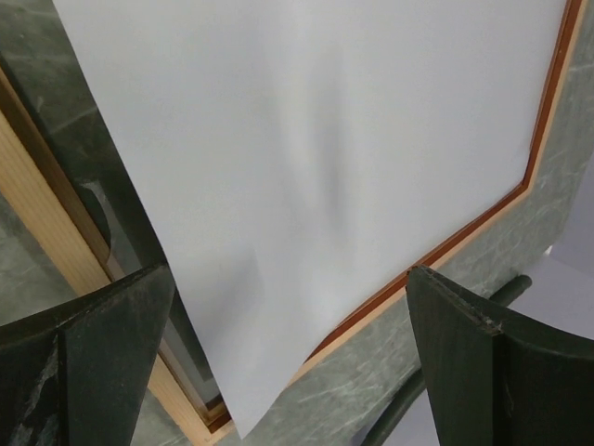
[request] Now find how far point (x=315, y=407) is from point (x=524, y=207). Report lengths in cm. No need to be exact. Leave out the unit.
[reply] 37
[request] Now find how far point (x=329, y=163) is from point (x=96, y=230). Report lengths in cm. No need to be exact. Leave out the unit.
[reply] 13
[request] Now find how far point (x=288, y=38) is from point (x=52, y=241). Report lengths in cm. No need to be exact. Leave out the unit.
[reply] 14
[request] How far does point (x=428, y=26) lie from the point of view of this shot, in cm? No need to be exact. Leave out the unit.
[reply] 25
